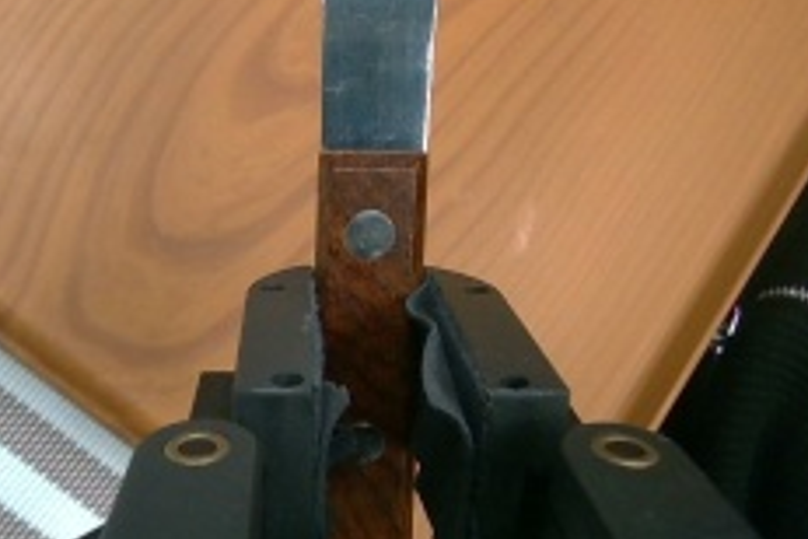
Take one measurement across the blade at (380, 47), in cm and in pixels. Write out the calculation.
Actual size ≈ 1.4 cm
Opposite edges: (323, 47), (431, 47)
Size in the image = 431 − 323 = 108 px
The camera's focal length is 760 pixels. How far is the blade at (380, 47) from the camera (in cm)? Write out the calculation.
Depth = focal length × actual size ÷ size in the image = 760 × 1.4 ÷ 108 = 9.9 cm
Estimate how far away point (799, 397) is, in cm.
24.8
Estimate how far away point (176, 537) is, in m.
0.064
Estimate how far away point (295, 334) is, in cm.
9.4
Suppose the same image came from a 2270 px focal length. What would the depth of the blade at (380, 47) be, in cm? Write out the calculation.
Depth = focal length × actual size ÷ size in the image = 2270 × 1.4 ÷ 108 = 29.4 cm
